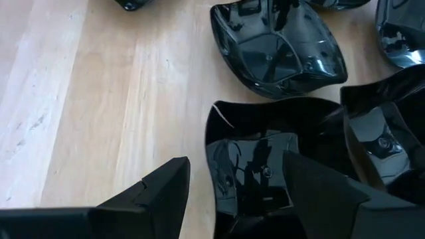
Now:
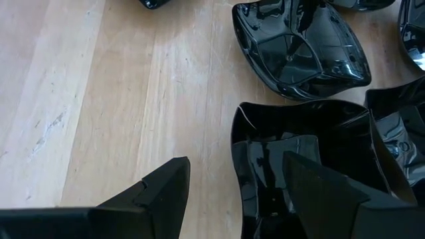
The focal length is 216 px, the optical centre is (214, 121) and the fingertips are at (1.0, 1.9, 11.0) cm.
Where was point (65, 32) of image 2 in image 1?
[48, 34]
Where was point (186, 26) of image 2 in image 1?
[167, 28]
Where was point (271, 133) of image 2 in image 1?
[250, 131]
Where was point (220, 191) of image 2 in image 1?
[199, 190]
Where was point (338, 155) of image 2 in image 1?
[314, 152]
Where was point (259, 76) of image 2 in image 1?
[237, 75]
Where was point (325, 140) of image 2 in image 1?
[302, 137]
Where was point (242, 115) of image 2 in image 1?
[217, 113]
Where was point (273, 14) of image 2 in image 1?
[252, 14]
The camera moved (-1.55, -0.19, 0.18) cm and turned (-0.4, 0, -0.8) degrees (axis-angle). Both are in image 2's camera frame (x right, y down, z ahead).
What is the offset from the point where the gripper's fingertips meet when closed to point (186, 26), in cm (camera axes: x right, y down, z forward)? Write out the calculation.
In image 1: (167, 28)
Lens distortion: small
Without the rotation = (167, 28) rotated by (0.4, 0, 0.8) degrees = (168, 26)
Shift in x = 168 - 186 = -18 px
Pixels from centre = 168 - 214 = -46 px
Depth = (focal length × move right - pixels from centre × move ahead) / shift = (216 × (-1.55) - (-46) × 0.18) / (-18) = (-334.8 - (-8.28)) / (-18) = -326.52 / (-18) = 18.1 cm
Right of the camera = (x - centre x) × depth / focal length = (186 - 214) × 18.1 / 216 = -2.3 cm
Down from the camera = (y - centre y) × depth / focal length = (26 - 121) × 18.1 / 216 = -8.0 cm
Offset = (right, down, depth) - fingertips = (-2.3, -8.0, 18.1) - (1.0, 1.9, 11.0) = (-3.3, -9.9, 7.1) cm
Between the fingers? no
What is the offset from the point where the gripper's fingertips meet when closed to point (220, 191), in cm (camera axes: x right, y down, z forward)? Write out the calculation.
In image 1: (199, 190)
Lens distortion: small
Without the rotation = (199, 190) rotated by (0.4, 0, 0.8) degrees = (198, 188)
Shift in x = 198 - 220 = -22 px
Pixels from centre = 198 - 214 = -16 px
Depth = (focal length × move right - pixels from centre × move ahead) / shift = (216 × (-1.55) - (-16) × 0.18) / (-22) = (-334.8 - (-2.88)) / (-22) = -331.92 / (-22) = 15.1 cm
Right of the camera = (x - centre x) × depth / focal length = (220 - 214) × 15.1 / 216 = 0.4 cm
Down from the camera = (y - centre y) × depth / focal length = (191 - 121) × 15.1 / 216 = 4.9 cm
Offset = (right, down, depth) - fingertips = (0.4, 4.9, 15.1) - (1.0, 1.9, 11.0) = (-0.6, 3.0, 4.1) cm
Between the fingers? no
